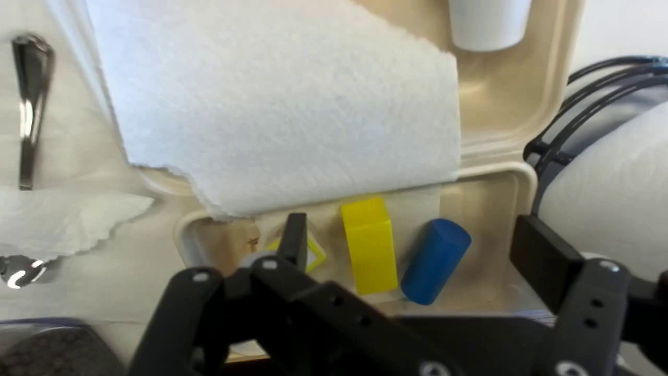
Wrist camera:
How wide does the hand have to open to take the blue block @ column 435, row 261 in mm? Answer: 34 mm.
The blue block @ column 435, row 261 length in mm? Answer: 66 mm.
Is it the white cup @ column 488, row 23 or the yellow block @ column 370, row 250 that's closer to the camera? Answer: The white cup.
